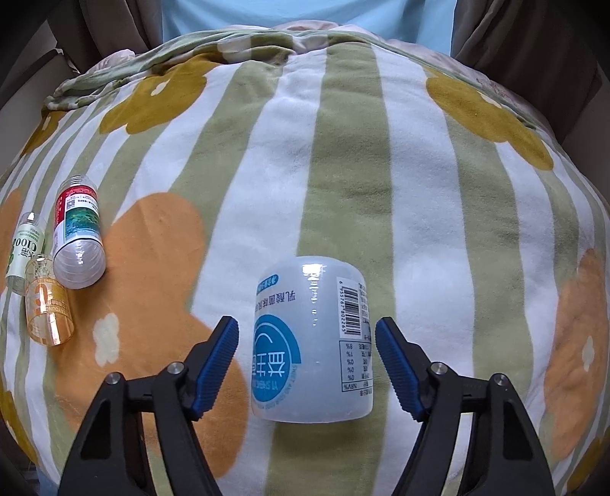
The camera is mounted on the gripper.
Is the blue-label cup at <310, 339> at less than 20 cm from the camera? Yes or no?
yes
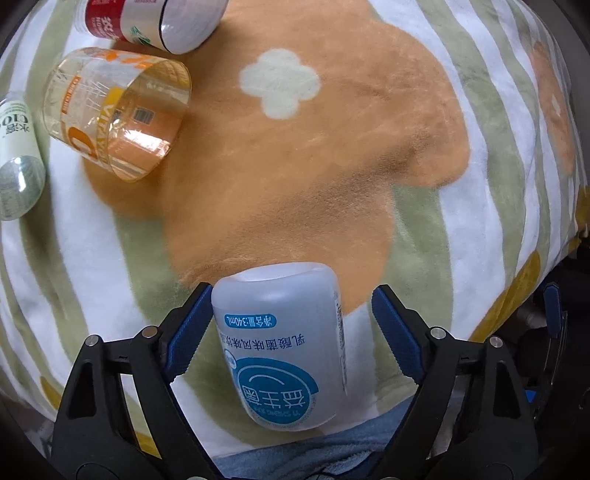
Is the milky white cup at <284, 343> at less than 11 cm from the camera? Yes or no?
yes
